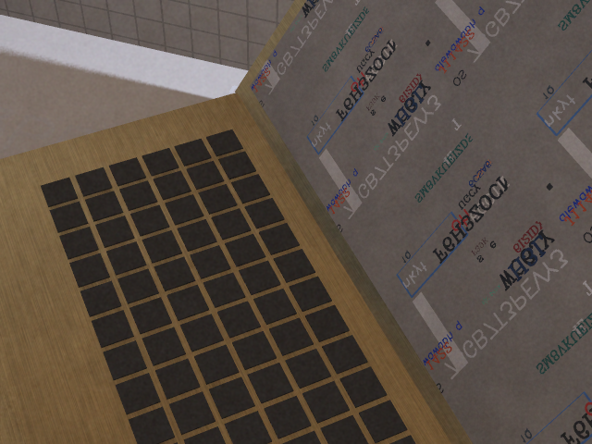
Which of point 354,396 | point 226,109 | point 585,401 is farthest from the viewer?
point 226,109

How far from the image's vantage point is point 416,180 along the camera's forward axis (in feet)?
1.43

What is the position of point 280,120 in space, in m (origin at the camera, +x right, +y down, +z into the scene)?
(-0.009, -0.057, 0.515)

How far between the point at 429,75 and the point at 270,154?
11.5 centimetres

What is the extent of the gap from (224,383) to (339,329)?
0.201ft

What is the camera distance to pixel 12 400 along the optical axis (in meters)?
0.41

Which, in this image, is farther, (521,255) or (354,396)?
(354,396)

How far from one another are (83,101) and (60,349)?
7.25 inches

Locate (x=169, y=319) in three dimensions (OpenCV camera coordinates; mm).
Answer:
(-60, 47, 442)

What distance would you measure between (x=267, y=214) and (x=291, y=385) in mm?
103

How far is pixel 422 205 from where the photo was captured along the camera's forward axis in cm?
43.2

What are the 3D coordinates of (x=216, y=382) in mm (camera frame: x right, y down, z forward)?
(-36, 73, 421)

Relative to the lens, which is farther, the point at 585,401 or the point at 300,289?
the point at 300,289

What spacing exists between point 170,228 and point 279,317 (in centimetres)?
8.0

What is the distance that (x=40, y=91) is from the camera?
56.2 cm

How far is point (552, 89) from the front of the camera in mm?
387

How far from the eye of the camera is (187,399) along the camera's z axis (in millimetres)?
414

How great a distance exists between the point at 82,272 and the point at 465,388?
195 mm

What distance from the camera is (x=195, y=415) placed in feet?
1.34

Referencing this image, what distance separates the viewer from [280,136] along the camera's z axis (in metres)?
0.51

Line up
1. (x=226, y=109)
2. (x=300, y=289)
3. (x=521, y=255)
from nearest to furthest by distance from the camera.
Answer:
(x=521, y=255), (x=300, y=289), (x=226, y=109)

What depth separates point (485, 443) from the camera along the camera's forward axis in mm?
391

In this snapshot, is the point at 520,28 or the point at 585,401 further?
the point at 520,28
